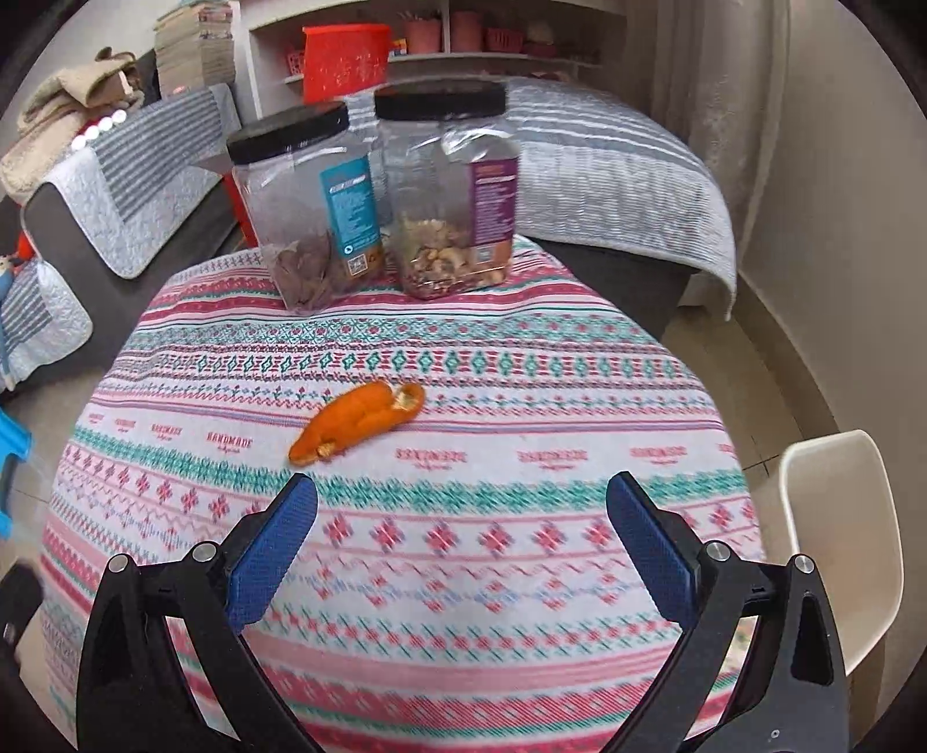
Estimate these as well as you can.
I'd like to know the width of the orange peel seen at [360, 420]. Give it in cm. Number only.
3.1
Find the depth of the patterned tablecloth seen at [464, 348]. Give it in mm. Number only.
245
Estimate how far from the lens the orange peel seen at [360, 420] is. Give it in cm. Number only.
20.4
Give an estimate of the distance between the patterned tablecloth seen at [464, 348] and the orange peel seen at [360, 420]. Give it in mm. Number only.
87
